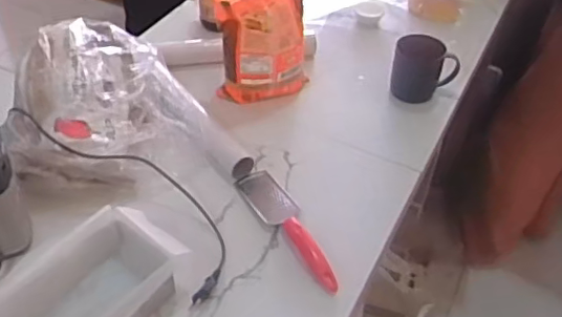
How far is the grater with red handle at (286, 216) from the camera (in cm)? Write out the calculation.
Endpoints: (237, 180), (337, 289)
Physical size ≈ 20.4 cm
Apparent size = √((337 − 237)² + (289 − 180)²) = 148 px
Focal length ≈ 600 px
Distance = focal length × physical size ÷ apparent size = 600 × 20.4 ÷ 148 = 82.7 cm
